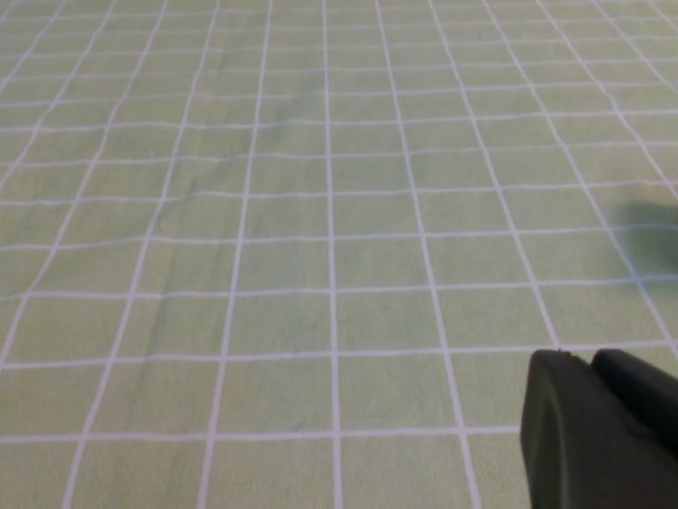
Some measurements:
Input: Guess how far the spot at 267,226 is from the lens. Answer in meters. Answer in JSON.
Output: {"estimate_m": 0.356}
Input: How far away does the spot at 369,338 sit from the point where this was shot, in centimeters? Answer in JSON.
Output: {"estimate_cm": 29.2}
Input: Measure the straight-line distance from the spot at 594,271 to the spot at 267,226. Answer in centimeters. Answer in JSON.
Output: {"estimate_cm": 17.2}
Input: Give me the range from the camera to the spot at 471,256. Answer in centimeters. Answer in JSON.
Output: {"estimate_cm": 33.1}
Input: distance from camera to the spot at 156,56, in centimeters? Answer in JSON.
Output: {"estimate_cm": 52.7}
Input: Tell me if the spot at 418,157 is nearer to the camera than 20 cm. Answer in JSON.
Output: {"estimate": false}
